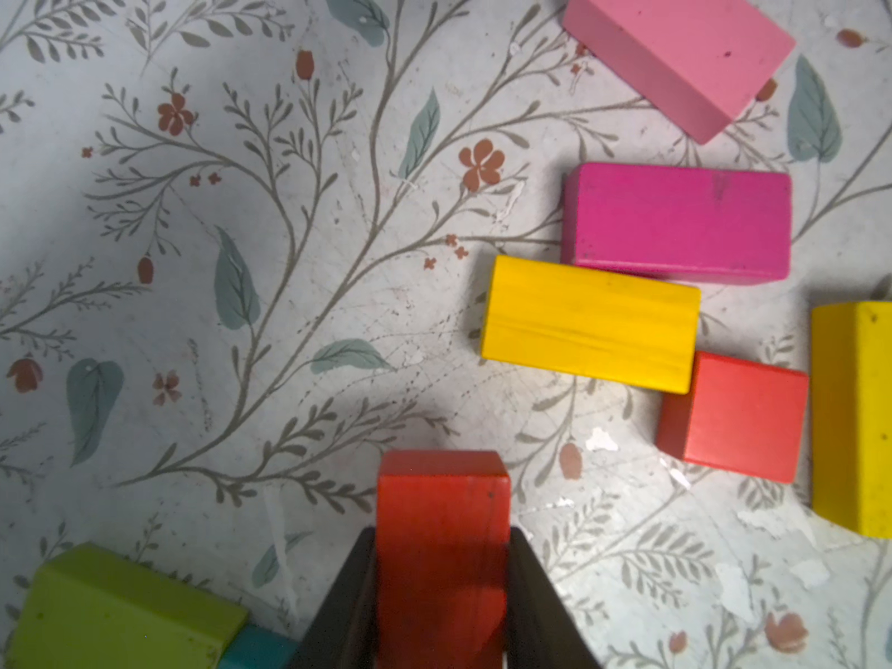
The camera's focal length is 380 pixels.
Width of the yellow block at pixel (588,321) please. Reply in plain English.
0.028 m or so.
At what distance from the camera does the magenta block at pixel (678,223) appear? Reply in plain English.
0.106 m.
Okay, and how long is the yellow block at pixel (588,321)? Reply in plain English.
That's around 0.059 m.
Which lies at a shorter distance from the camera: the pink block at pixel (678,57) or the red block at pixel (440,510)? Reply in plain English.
Pretty sure it's the red block.
